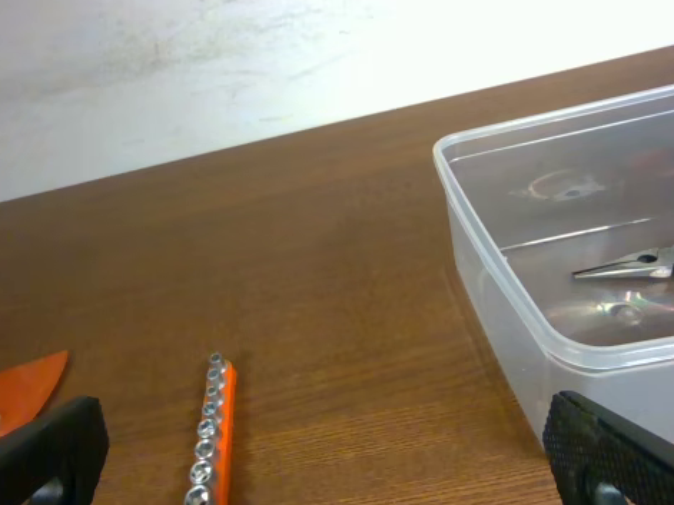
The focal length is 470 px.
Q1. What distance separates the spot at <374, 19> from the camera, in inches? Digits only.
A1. 21.7

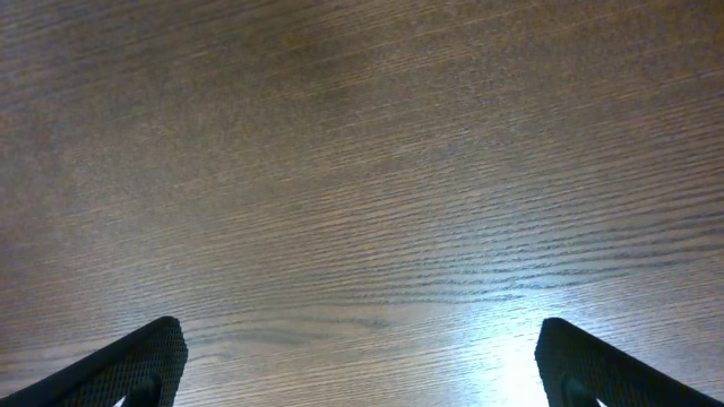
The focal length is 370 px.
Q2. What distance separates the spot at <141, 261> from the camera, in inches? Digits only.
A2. 8.4

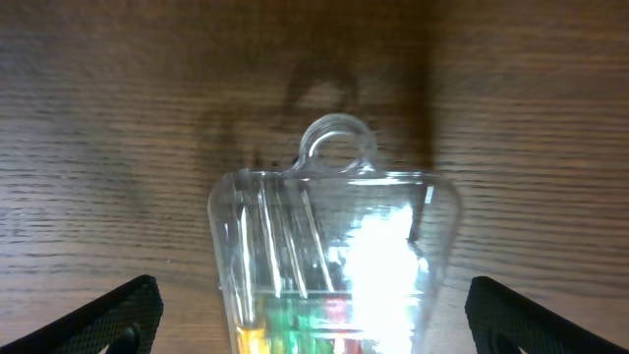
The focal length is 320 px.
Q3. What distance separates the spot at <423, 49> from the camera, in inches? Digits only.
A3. 3.4

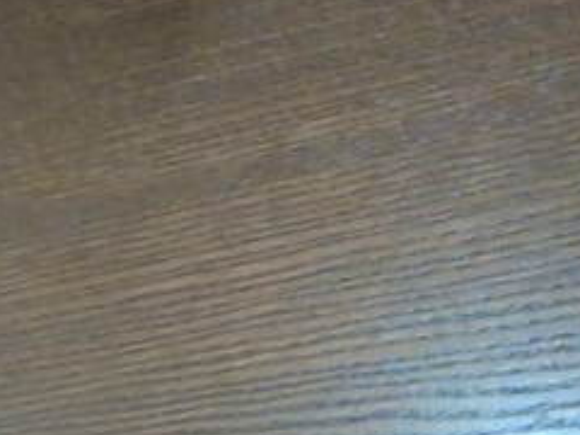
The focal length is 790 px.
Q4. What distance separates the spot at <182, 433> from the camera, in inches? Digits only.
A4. 8.1

